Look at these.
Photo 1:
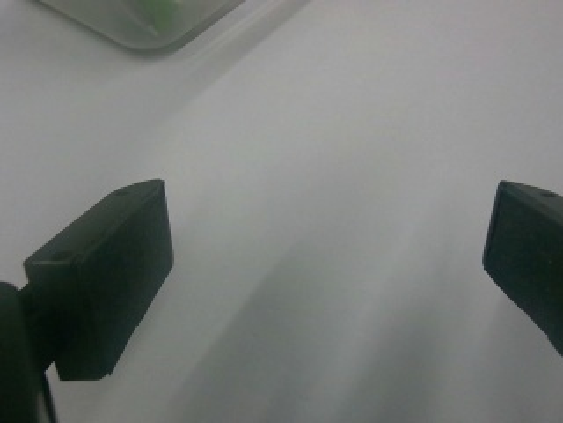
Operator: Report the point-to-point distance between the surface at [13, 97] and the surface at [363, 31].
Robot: 17.4 centimetres
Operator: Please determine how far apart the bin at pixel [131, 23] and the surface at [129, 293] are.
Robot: 14.6 centimetres
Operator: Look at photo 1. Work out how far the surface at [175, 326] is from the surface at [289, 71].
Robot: 12.5 centimetres
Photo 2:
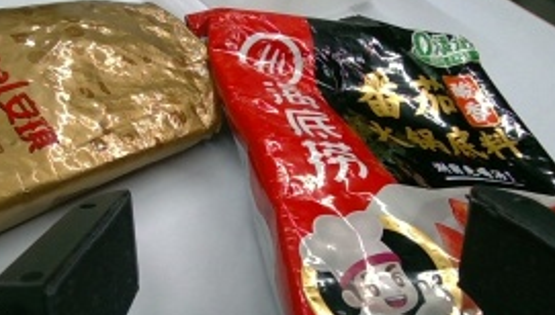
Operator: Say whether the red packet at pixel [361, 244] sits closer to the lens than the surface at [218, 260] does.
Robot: yes
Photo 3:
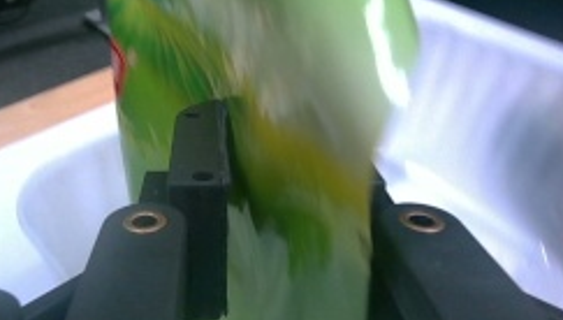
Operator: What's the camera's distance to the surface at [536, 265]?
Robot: 27.9 centimetres
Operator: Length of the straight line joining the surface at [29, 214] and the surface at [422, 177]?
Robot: 23.7 centimetres
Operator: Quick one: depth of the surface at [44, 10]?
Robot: 189.3 centimetres
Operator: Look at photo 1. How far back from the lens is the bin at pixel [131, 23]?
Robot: 17.7 centimetres
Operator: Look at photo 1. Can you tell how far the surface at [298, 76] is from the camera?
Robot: 18.0 centimetres
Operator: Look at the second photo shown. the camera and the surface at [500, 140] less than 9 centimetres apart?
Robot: no
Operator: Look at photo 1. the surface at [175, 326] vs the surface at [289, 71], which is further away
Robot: the surface at [289, 71]
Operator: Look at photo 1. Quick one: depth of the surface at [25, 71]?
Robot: 19.6 centimetres
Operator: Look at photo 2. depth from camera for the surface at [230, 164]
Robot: 17.6 centimetres
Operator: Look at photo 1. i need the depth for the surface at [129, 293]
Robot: 8.1 centimetres
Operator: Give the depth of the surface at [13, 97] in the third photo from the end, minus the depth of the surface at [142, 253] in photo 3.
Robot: 11.8 centimetres
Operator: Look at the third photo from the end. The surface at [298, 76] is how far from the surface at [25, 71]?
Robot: 13.7 centimetres
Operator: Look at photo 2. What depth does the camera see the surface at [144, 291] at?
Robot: 13.0 centimetres
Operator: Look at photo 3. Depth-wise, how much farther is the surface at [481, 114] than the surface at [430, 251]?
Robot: 21.1 centimetres
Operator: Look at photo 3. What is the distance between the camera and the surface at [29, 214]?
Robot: 27.1 centimetres
